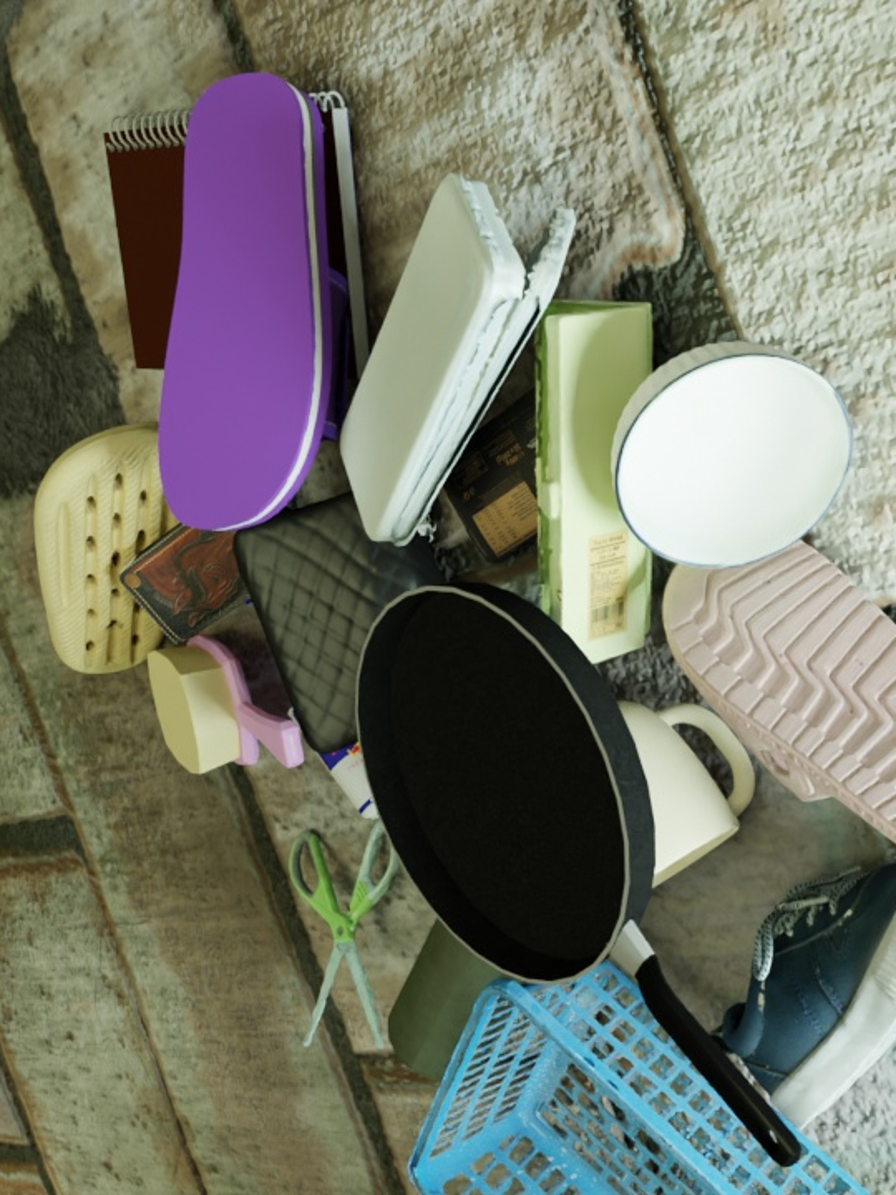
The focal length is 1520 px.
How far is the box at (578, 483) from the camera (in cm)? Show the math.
Opposite edges: (596, 302), (596, 664)
Real span across the line of sight ~ 19.5 cm
Apparent span = 664 - 302 = 362 px
Distance = focal length * real span / apparent span = 1520 * 19.5 / 362 = 81.9 cm
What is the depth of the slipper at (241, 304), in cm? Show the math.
Opposite edges: (278, 76), (235, 531)
Real span across the line of sight ~ 27.8 cm
Apparent span = sqrt((278 - 235)**2 + (531 - 76)**2) = 457 px
Distance = focal length * real span / apparent span = 1520 * 27.8 / 457 = 92.5 cm
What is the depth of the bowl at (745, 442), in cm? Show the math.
Opposite edges: (611, 454), (852, 454)
Real span across the line of sight ~ 12.1 cm
Apparent span = 852 - 611 = 241 px
Distance = focal length * real span / apparent span = 1520 * 12.1 / 241 = 76.3 cm
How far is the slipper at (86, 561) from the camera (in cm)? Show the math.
Opposite edges: (96, 433), (122, 671)
Real span across the line of sight ~ 17.0 cm
Apparent span = sqrt((122 - 96)**2 + (671 - 433)**2) = 239 px
Distance = focal length * real span / apparent span = 1520 * 17.0 / 239 = 108.1 cm
